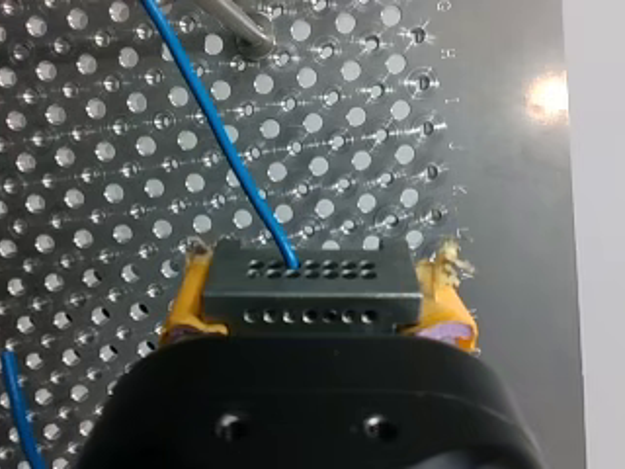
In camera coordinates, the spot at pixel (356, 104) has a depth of 10.5 in.
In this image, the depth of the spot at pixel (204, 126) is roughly 10.7 in.
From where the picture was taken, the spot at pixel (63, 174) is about 11.1 in away.
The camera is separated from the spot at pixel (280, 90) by 10.5 in.
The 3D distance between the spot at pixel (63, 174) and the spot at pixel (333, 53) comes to 5.5 in.
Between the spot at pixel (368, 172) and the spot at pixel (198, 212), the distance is 3.3 in.
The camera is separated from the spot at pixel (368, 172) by 10.7 in.
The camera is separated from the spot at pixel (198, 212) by 11.1 in.
